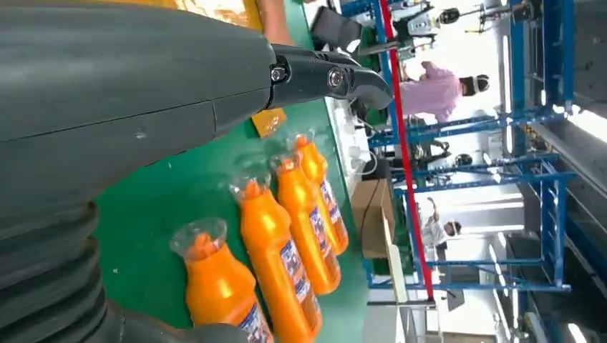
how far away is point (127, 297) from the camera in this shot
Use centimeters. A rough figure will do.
~27 centimetres
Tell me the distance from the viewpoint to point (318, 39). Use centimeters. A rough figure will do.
~86 centimetres
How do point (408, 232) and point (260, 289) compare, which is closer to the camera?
point (260, 289)
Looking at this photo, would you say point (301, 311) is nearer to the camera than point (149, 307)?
no
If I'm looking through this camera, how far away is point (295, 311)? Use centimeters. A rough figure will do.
~44 centimetres
